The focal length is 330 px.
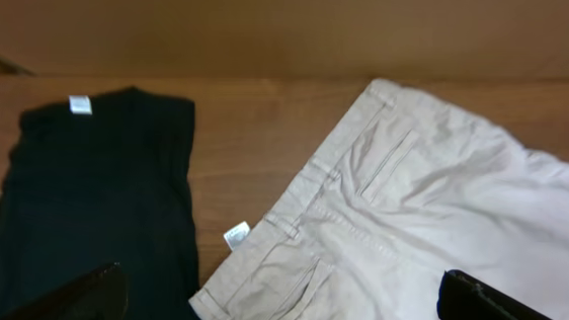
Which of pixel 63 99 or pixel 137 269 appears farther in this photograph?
pixel 63 99

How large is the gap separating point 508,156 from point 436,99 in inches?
5.41

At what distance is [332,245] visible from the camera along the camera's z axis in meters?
0.46

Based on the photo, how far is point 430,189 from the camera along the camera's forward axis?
48.4 centimetres

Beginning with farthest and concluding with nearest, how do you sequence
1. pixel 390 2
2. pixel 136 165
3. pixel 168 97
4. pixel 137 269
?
pixel 168 97, pixel 136 165, pixel 137 269, pixel 390 2

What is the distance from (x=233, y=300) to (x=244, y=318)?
2.8cm

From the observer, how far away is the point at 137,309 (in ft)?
1.37

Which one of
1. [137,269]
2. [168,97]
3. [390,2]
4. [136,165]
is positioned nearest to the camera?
[390,2]

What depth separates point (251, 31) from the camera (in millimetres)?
429

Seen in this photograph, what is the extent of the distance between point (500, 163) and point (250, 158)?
1.249 ft

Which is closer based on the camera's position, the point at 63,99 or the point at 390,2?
the point at 390,2

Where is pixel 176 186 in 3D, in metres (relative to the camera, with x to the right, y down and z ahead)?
(-0.155, 0.039, 0.473)

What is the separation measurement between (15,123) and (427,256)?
0.67 metres

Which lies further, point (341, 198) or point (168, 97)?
point (168, 97)

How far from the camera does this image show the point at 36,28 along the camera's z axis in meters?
0.43

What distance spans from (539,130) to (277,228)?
437 mm

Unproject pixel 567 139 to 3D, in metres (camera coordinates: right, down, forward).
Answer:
(0.441, -0.032, 0.507)

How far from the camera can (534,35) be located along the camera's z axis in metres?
0.42

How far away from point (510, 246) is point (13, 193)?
70.7 centimetres

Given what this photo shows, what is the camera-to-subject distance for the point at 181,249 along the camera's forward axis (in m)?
0.44

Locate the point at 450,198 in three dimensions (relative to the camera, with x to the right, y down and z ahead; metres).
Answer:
(0.243, 0.057, 0.480)

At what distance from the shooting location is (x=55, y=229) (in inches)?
17.43

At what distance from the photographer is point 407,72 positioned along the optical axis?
0.52 metres
